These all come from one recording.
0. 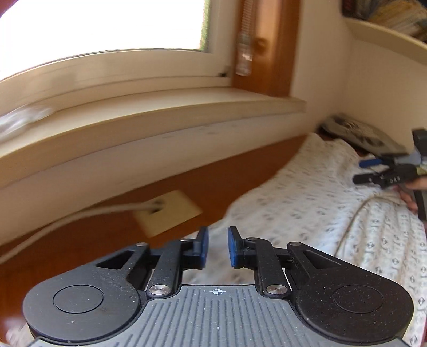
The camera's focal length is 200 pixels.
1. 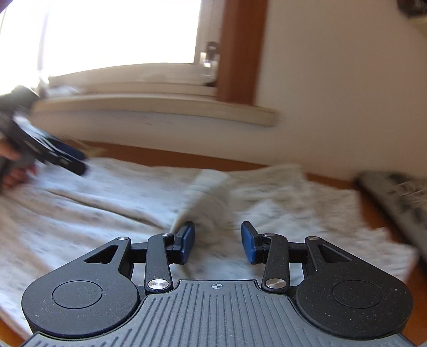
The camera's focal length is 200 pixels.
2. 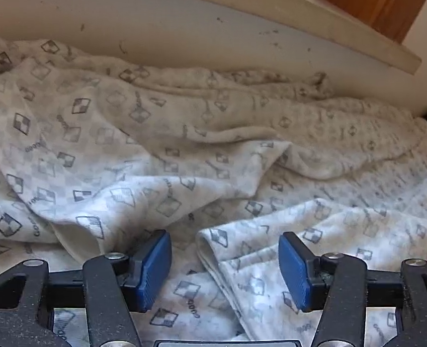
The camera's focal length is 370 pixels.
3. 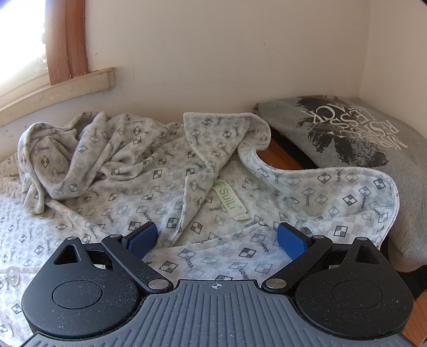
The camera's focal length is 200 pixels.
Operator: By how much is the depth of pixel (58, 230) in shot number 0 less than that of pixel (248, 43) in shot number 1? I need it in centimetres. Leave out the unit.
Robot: 11.8
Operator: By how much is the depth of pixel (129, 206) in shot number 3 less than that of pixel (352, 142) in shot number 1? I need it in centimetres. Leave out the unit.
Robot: 13.3
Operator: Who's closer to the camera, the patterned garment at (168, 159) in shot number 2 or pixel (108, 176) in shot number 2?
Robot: pixel (108, 176) in shot number 2
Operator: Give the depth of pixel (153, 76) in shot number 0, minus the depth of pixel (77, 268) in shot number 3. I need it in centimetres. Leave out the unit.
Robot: 22.3
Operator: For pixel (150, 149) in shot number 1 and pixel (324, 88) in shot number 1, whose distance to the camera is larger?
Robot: pixel (150, 149) in shot number 1
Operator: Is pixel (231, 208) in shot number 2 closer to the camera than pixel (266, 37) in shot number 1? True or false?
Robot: True.
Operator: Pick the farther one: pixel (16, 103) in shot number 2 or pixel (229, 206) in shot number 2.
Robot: pixel (229, 206) in shot number 2
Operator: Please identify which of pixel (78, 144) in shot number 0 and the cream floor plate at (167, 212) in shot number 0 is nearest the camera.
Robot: pixel (78, 144) in shot number 0
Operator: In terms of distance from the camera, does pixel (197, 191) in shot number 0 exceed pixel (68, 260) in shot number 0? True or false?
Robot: True.
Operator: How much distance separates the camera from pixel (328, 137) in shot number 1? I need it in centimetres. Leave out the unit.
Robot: 36.0
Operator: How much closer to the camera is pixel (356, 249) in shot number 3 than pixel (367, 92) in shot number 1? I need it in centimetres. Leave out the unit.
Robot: 23.3
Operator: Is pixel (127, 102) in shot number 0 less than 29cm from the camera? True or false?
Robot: True.
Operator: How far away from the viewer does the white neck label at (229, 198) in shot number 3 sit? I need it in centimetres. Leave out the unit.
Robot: 21.3
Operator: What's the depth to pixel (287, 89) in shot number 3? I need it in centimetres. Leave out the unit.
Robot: 38.1
